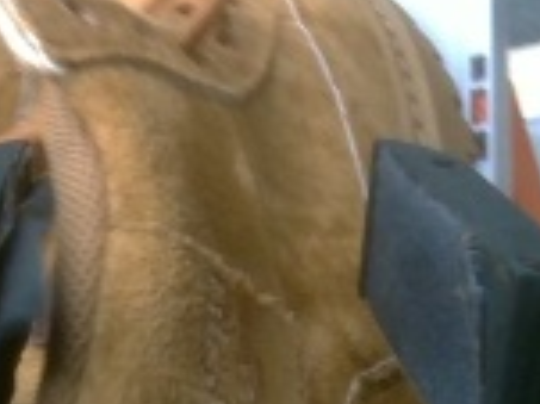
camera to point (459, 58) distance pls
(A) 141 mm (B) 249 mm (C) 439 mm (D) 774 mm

B

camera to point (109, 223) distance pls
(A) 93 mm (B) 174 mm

A

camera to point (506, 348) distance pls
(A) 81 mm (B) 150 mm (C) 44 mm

A

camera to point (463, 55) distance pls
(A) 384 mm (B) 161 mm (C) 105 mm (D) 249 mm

D

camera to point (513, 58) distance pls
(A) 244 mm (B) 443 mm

B

